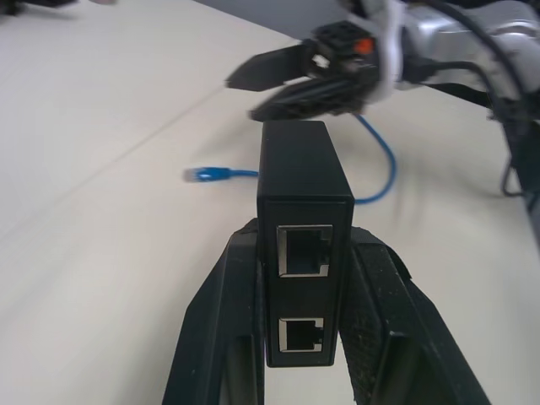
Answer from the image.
how long the small black box located at (x=304, y=228) is? Measure in centimetres. Roughly is fine.
Approximately 7 cm.
Planning a pinch grasp on the small black box located at (x=304, y=228): how wide is it? Measure in centimetres. Roughly is fine.
Approximately 2 cm.
